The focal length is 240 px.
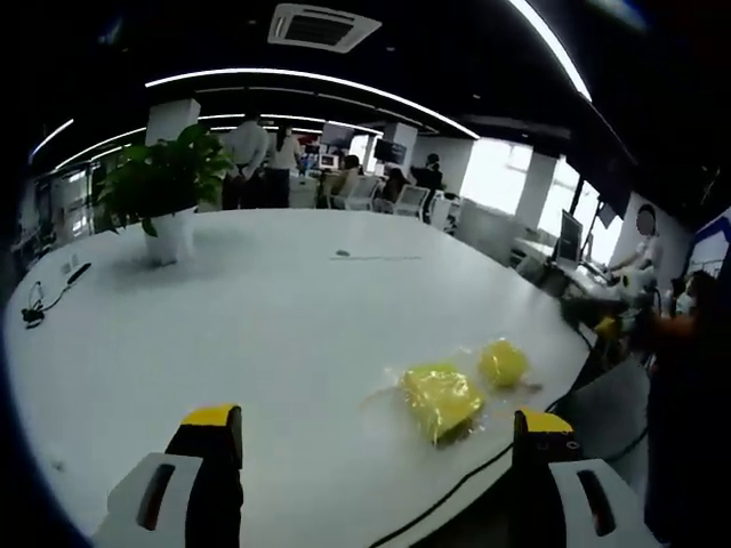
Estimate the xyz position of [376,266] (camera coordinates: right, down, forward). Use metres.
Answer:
(-0.005, -0.081, 0.613)

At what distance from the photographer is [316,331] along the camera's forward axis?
13.94 inches

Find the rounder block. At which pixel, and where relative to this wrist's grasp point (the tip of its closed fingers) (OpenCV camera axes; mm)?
(503, 363), offset (187, 46, 190)

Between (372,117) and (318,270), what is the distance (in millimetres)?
6979

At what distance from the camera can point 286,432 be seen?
0.207 metres

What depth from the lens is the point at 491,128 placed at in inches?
151.10

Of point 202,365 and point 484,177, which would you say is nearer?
point 202,365

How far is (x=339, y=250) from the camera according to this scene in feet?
2.144

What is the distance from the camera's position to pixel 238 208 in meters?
2.007

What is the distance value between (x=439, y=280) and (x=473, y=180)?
554.2 cm

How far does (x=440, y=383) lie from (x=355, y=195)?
9.118 ft

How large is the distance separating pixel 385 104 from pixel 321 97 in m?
1.477

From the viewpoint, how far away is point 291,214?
926 millimetres

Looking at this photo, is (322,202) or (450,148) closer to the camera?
(322,202)

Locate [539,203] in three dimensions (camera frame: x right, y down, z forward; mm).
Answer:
(3241, -1906, 3789)

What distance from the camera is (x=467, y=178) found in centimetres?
506.6

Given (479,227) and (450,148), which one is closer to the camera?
(479,227)

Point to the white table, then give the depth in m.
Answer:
(263,308), 0.368 m

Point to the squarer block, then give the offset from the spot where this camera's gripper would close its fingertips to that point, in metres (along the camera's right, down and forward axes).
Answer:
(440, 400), offset (0.070, 0.060, 0.117)

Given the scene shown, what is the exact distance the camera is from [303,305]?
1.321ft
